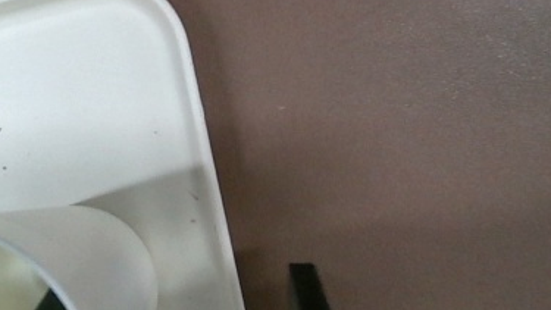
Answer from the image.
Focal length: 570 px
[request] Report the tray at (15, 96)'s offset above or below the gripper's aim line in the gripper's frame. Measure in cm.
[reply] up by 4.9 cm
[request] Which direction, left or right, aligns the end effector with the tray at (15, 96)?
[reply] left
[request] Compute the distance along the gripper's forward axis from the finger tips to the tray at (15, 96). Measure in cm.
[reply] around 5.2 cm
